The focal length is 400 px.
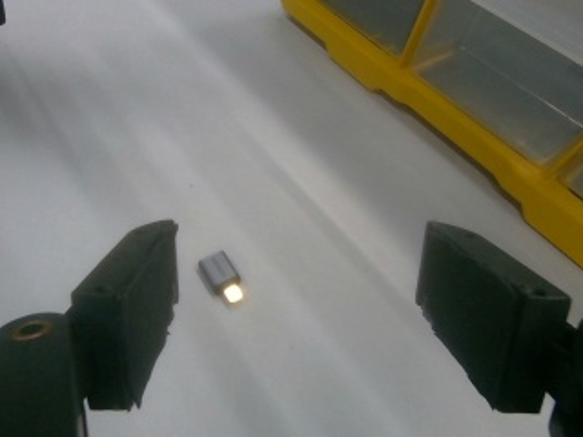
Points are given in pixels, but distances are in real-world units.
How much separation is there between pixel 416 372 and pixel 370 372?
0.022 meters

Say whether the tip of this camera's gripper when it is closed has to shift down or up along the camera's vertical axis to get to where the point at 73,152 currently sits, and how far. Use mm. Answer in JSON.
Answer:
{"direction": "up", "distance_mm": 46}

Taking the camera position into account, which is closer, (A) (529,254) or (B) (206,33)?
(A) (529,254)

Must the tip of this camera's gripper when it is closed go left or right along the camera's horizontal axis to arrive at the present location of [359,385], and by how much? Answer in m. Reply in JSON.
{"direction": "right", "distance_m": 0.030}

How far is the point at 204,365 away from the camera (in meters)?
0.173

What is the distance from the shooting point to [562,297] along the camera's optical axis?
0.232ft

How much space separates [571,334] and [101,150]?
0.236m

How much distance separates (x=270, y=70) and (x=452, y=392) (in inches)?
9.64

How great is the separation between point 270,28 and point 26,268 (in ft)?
0.881

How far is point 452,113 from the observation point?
10.62 inches

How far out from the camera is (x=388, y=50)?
0.975 ft

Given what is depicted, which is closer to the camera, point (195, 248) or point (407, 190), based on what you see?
point (195, 248)

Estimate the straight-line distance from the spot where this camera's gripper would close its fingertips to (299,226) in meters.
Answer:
0.112

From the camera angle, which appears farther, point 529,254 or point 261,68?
point 261,68

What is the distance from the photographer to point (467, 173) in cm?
27.3

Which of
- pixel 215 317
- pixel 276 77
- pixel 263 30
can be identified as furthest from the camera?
pixel 263 30

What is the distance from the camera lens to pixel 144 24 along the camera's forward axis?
1.033 feet

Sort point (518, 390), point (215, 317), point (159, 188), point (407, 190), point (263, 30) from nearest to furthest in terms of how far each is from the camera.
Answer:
1. point (518, 390)
2. point (215, 317)
3. point (159, 188)
4. point (407, 190)
5. point (263, 30)

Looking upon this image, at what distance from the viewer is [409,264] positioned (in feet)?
0.733

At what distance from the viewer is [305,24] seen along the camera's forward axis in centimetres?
33.3

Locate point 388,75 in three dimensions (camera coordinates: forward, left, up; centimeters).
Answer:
(28.9, -6.9, 10.2)

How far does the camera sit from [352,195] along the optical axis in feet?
0.804

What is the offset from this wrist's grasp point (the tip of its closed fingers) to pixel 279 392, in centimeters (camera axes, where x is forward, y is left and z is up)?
(6.0, 0.6, -6.9)

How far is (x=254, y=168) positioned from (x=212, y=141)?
0.034 metres

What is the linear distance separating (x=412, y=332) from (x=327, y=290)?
0.046 m

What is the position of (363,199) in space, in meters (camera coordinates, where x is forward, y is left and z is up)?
(0.245, -0.043, 0.012)

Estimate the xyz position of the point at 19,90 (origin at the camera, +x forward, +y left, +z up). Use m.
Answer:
(0.249, 0.181, 0.086)
